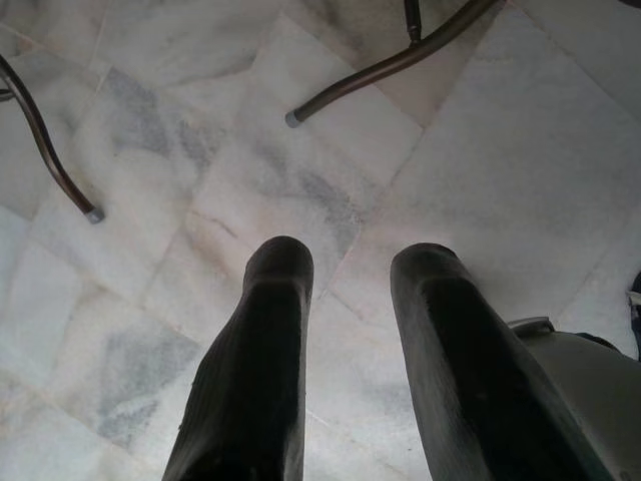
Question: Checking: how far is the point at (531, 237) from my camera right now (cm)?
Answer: Approx. 60.5 cm

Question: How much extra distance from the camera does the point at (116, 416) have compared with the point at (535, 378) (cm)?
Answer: Approx. 67.3 cm

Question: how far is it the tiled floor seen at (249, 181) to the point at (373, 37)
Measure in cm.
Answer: Approx. 30.5 cm

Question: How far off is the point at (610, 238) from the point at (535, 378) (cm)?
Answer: Approx. 65.0 cm

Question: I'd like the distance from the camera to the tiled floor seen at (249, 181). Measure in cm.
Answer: Approx. 68.9 cm

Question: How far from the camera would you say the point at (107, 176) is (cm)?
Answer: Approx. 73.8 cm

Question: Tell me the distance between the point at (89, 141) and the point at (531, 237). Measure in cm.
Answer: Approx. 76.8 cm

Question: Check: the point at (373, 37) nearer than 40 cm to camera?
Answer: No

